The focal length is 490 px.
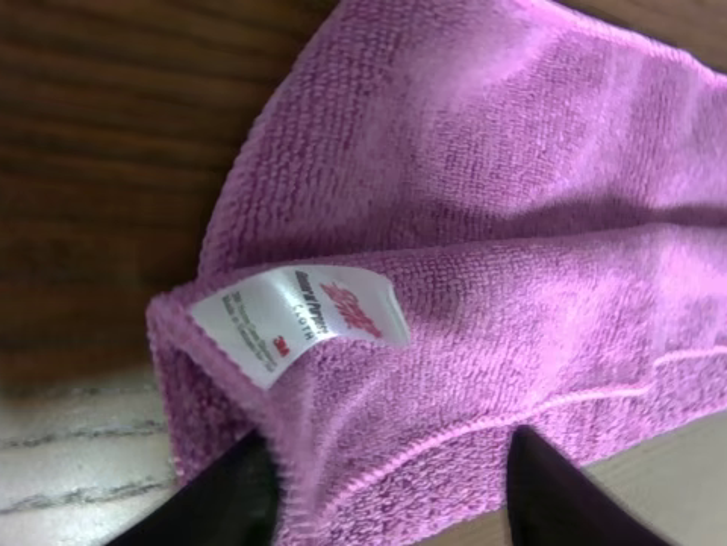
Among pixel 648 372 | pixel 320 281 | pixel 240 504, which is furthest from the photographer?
pixel 648 372

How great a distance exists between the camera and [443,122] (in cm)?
11.7

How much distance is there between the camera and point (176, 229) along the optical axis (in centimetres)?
10.0

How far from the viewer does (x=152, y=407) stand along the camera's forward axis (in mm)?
106

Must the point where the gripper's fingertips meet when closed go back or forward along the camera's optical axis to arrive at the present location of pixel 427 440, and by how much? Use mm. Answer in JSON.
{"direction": "forward", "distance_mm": 33}

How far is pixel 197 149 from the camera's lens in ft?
0.322

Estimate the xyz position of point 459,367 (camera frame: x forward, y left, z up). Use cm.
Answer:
(12.6, -2.5, -2.4)

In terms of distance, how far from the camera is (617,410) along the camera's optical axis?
0.174m

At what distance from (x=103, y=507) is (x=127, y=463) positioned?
1.1cm

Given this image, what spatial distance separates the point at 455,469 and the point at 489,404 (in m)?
0.021

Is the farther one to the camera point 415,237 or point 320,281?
point 415,237

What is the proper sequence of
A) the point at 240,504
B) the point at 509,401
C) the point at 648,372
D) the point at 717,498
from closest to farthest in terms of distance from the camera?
1. the point at 240,504
2. the point at 509,401
3. the point at 648,372
4. the point at 717,498

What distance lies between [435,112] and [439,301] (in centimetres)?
4.4

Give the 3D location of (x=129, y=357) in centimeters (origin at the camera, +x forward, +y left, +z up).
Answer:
(10.1, 4.7, -1.7)

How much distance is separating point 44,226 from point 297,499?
0.070m

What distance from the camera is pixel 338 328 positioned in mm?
98

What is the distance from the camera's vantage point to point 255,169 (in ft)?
0.323

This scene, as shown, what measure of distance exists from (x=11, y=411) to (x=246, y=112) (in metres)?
0.072

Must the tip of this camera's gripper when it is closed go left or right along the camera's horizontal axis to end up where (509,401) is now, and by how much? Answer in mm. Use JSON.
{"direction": "right", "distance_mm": 38}

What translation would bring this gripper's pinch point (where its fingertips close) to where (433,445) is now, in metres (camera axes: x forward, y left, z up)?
(0.035, -0.015, -0.012)

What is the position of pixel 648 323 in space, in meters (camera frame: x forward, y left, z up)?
(0.163, -0.098, -0.017)

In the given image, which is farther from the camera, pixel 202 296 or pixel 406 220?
pixel 406 220

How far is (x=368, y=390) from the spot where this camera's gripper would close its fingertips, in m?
0.021

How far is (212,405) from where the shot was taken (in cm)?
9.7

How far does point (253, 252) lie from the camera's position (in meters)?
0.101
